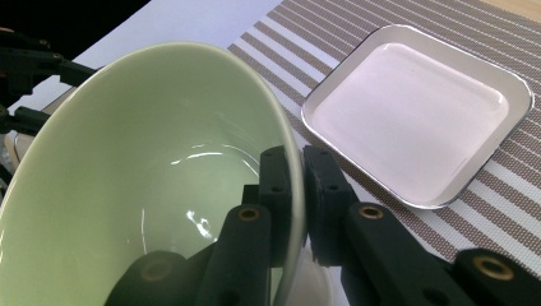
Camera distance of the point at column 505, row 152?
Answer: Estimated at 229 millimeters.
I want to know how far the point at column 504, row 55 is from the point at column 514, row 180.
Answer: I'd say 127 millimeters.
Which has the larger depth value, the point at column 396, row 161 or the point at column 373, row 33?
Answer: The point at column 373, row 33 lies farther out.
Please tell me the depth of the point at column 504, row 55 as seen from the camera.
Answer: Depth: 264 millimeters.
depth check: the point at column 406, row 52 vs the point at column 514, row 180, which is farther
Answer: The point at column 406, row 52, it's more distant.
